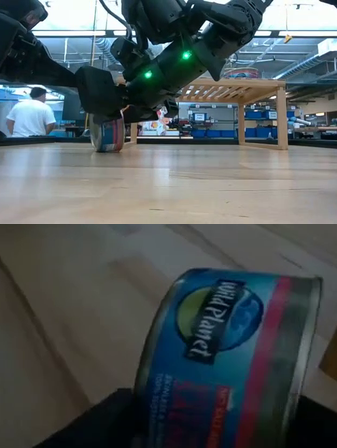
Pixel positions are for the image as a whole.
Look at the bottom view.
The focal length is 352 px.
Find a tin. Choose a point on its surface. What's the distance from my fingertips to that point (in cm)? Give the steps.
Where the fingertips would meet: pixel (206, 399), depth ≈ 10.9 cm
Tin: pixel (228, 377), depth ≈ 8.9 cm
Ahead = object depth - fingertip depth = 8.9 - 10.9 = -2.0 cm
Right of the fingertips ≈ 0.4 cm
Down from the fingertips ≈ -0.9 cm
Distance = √(ahead² + right² + down²) = √((-2.0)² + 0.4² + (-0.9)²) = 2.2 cm
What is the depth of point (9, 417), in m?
0.167
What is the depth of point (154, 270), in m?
0.257
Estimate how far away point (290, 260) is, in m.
0.271
